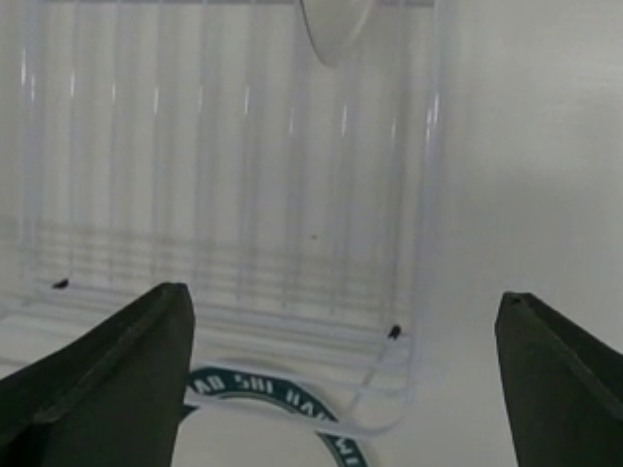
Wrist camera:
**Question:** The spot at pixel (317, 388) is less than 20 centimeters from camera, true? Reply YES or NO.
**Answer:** NO

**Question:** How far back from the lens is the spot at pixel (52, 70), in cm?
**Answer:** 52.7 centimeters

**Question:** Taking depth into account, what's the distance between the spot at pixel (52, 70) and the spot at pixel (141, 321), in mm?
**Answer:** 445 millimeters

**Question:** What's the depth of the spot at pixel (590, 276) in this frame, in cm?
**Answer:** 42.1 centimeters

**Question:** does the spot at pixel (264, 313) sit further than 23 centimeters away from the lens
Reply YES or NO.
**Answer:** YES

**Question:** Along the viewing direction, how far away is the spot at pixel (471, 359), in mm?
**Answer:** 450 millimeters

